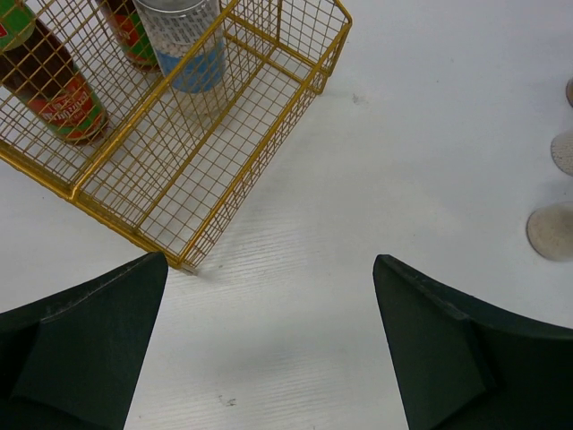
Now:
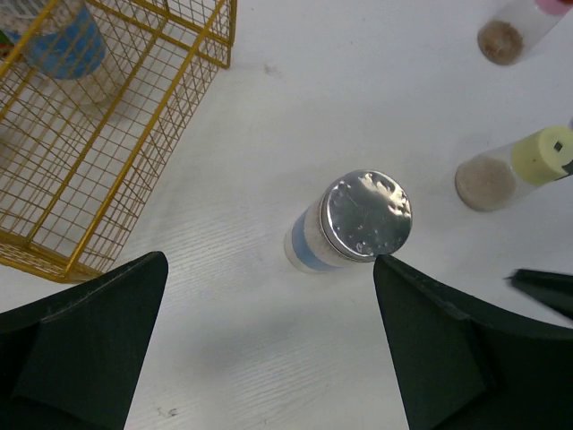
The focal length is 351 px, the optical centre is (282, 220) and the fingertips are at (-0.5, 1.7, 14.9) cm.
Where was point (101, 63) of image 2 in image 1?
[223, 82]
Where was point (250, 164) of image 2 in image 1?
[330, 184]
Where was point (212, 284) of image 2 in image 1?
[281, 290]
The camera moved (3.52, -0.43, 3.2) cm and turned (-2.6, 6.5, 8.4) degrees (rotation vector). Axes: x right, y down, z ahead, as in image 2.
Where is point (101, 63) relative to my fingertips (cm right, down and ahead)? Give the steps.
In image 1: (223, 82)
Lens distortion: small
With the camera's turn undone = (223, 82) rotated by (2.6, -6.5, -8.4) degrees = (158, 73)
Shift in x = 158 - 101 = 57 px
Pixels from centre = 158 - 282 = -124 px
Depth = (focal length · move right - pixels from centre · move ahead) / shift = (351 · 3.52 - (-124) · 3.2) / 57 = (1235.52 - (-396.8)) / 57 = 1632.32 / 57 = 28.6 cm
Right of the camera ≈ -15.0 cm
Down from the camera ≈ -13.0 cm
From the fingertips = (right, down, depth) - fingertips = (-15.0, -13.0, 28.6) - (-0.5, 1.7, 14.9) = (-14.5, -14.7, 13.7) cm
Would the fingertips close on that exact spot? no
